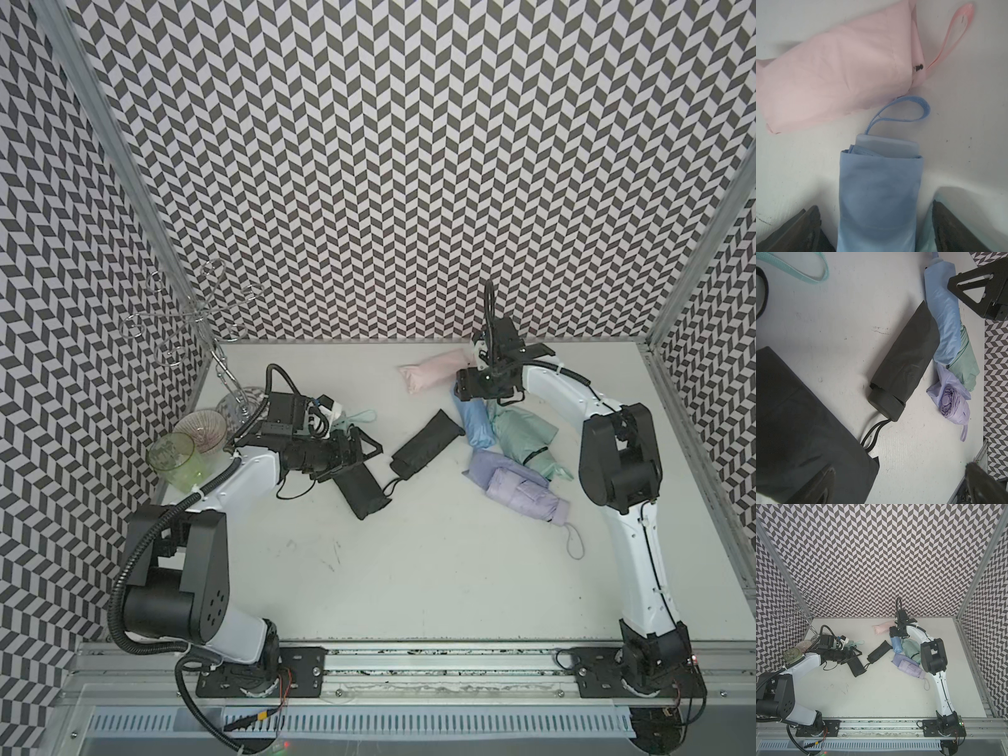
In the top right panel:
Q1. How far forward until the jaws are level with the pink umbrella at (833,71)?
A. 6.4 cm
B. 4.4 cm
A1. A.

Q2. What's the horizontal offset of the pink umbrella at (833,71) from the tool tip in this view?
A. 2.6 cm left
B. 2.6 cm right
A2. A.

